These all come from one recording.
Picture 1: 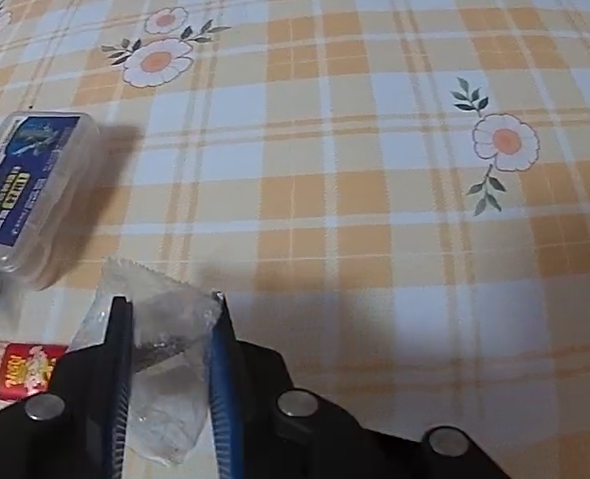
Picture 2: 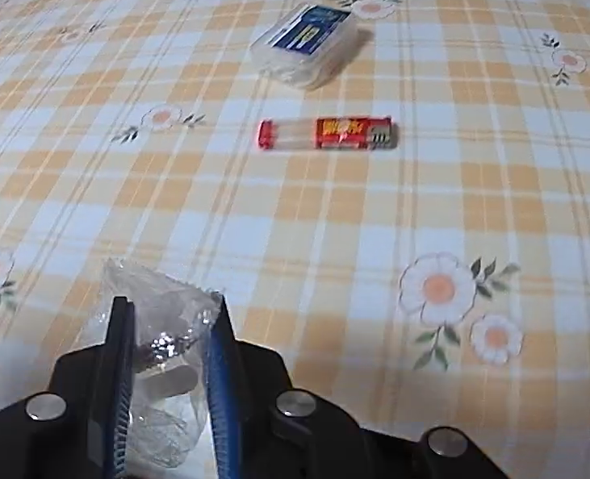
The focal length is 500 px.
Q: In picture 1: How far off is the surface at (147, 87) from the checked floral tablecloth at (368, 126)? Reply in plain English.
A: Straight-line distance, the checked floral tablecloth at (368, 126) to the surface at (147, 87): 11 cm.
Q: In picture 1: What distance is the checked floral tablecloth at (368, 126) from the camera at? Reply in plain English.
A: The camera sees the checked floral tablecloth at (368, 126) at a depth of 21 cm.
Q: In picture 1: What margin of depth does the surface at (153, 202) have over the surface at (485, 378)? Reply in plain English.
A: From the viewpoint, the surface at (153, 202) is farther than the surface at (485, 378) by approximately 5 cm.
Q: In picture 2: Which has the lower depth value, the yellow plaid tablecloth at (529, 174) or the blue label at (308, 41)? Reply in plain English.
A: Of the two, the yellow plaid tablecloth at (529, 174) and the blue label at (308, 41), the one nearest the camera is the yellow plaid tablecloth.
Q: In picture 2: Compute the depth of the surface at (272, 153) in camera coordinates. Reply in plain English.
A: From the lens, the surface at (272, 153) is about 31 cm away.
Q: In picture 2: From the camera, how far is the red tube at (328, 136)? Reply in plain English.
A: The camera sees the red tube at (328, 136) at a depth of 30 cm.
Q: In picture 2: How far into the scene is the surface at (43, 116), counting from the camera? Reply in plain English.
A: The distance from the camera to the surface at (43, 116) is 38 cm.
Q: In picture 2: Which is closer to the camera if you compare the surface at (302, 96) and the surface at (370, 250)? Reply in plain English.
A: The surface at (302, 96) and the surface at (370, 250) differ in depth, and the closer of them is the surface at (370, 250).
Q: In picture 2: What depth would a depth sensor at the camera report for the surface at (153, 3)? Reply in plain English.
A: The surface at (153, 3) sits 47 cm from the camera.
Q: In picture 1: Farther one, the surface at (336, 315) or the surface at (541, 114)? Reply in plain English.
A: Between the surface at (336, 315) and the surface at (541, 114), the one lying at greater depth is the surface at (541, 114).
